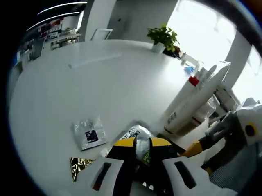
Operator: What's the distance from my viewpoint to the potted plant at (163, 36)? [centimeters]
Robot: That's 69.8 centimeters.
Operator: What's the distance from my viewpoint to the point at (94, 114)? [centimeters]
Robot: That's 17.2 centimeters.
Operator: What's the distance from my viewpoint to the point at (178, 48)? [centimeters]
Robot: That's 114.2 centimeters.
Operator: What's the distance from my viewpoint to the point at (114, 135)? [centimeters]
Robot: That's 15.6 centimeters.
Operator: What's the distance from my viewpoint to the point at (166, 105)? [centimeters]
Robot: That's 26.2 centimeters.
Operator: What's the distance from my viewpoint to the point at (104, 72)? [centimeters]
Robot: That's 29.2 centimeters.
